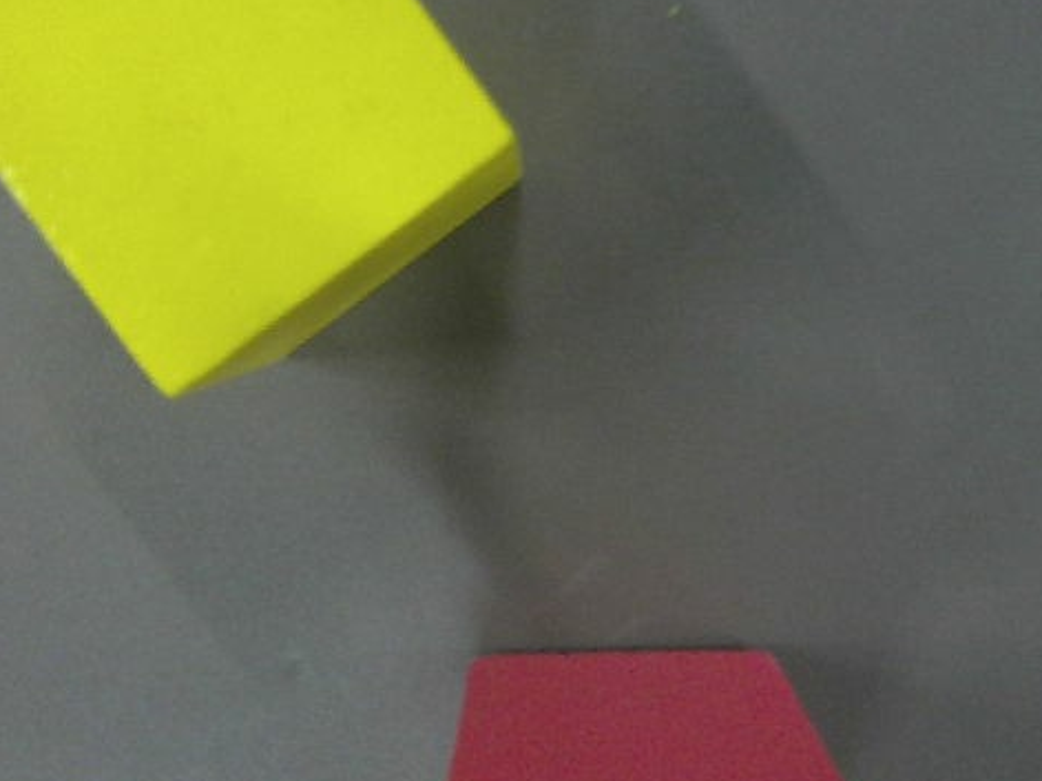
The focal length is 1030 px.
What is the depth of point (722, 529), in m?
0.178
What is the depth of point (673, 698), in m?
0.157
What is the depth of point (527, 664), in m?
0.168
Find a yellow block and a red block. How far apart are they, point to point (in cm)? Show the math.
Yellow block: pixel (200, 78), depth ~ 11.6 cm
Red block: pixel (598, 731), depth ~ 14.6 cm
Offset across the image ~ 9.8 cm
Depth offset = 14.6 - 11.6 = 3.0 cm
Straight-line distance = sqrt(offset across the image**2 + depth offset**2) = sqrt(9.8**2 + 3.0**2) = 10.2 cm
